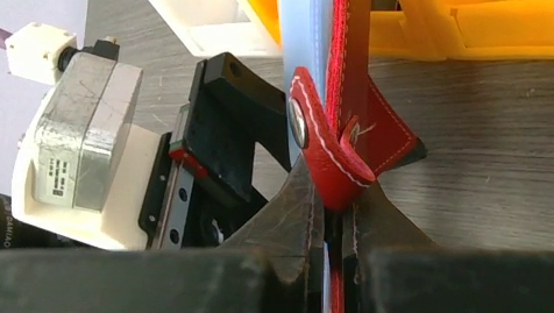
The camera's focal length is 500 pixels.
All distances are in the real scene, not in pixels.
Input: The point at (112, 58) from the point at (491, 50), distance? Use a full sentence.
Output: The point at (112, 58) and the point at (491, 50) are 15.5 cm apart.
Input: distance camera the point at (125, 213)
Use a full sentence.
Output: From the lens, the point at (125, 213) is about 20.1 cm away.
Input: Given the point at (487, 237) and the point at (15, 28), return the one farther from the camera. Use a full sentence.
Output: For the point at (487, 237) versus the point at (15, 28), the deeper object is the point at (15, 28).
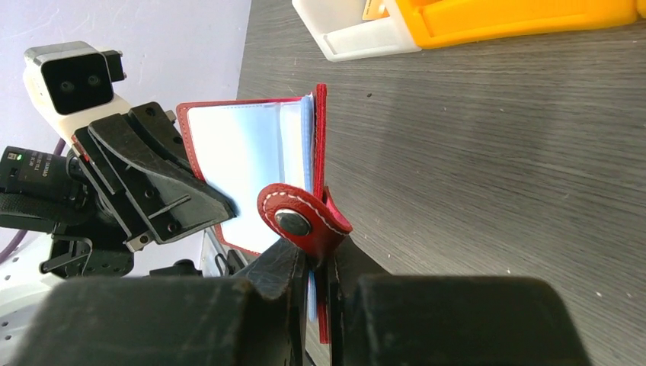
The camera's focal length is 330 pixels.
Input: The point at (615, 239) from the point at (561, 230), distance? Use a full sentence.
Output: The point at (615, 239) and the point at (561, 230) are 2.3 cm apart.
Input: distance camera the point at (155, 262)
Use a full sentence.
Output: From the lens, the point at (155, 262) is about 77.4 cm away.
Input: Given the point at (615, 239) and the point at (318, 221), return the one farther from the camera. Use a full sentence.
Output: For the point at (615, 239) versus the point at (318, 221), the deeper object is the point at (615, 239).
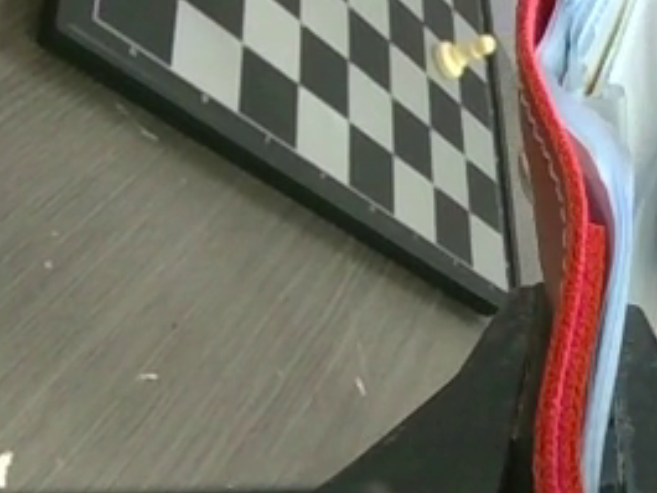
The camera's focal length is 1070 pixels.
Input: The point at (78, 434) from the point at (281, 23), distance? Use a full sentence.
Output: The point at (78, 434) and the point at (281, 23) are 20.8 cm apart.
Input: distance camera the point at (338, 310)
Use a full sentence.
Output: From the lens, the point at (338, 310) is about 49.2 cm away.
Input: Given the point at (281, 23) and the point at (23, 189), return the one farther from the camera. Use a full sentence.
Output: For the point at (281, 23) versus the point at (23, 189), the deeper object is the point at (281, 23).
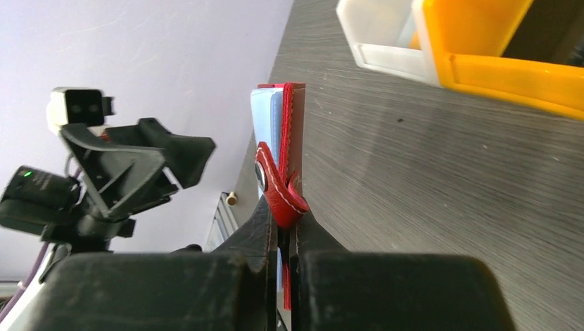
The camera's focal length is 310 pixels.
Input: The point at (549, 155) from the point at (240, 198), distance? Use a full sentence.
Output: The point at (549, 155) and the point at (240, 198) are 56.4 cm apart.
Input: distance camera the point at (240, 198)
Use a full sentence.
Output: From the lens, the point at (240, 198) is about 67.3 cm away.
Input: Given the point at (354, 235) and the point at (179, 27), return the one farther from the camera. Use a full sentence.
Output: For the point at (354, 235) versus the point at (179, 27), the deeper object is the point at (179, 27).
